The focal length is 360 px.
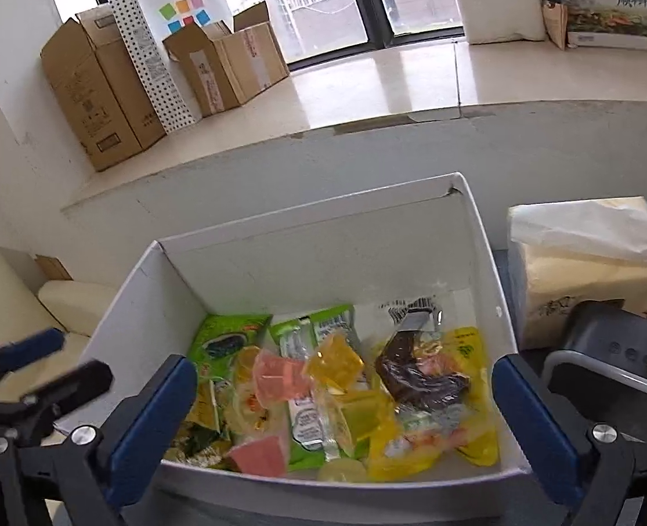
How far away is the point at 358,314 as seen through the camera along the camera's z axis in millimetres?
326

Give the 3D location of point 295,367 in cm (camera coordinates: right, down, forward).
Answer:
(-2.3, 8.3, 27.7)

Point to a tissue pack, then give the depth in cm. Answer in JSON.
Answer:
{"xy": [597, 260], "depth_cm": 18.0}

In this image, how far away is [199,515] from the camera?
0.221 meters

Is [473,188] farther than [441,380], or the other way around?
[473,188]

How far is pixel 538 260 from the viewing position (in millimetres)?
204

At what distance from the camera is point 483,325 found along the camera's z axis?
23.5cm

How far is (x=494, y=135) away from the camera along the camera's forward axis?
32.0cm

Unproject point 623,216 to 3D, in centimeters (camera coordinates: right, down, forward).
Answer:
(18.5, -2.8, 16.2)

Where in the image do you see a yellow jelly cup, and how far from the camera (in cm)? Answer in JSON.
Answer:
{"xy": [339, 366], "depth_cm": 25.4}

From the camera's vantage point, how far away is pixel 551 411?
72 mm

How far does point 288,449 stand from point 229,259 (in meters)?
0.176

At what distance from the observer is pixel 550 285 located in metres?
0.195

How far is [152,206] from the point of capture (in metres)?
0.569

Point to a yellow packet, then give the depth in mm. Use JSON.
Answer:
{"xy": [463, 359], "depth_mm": 242}

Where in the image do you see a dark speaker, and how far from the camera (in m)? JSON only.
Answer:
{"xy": [638, 366], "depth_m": 0.133}

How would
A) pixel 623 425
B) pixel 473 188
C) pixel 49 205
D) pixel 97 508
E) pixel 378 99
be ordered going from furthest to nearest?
pixel 49 205 > pixel 378 99 > pixel 473 188 > pixel 623 425 > pixel 97 508

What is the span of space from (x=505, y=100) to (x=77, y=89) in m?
0.886

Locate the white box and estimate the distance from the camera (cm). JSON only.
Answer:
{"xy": [347, 490], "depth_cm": 11.3}

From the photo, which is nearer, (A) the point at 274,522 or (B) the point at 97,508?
(B) the point at 97,508

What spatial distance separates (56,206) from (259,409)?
2.713ft

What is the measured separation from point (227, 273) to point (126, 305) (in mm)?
103
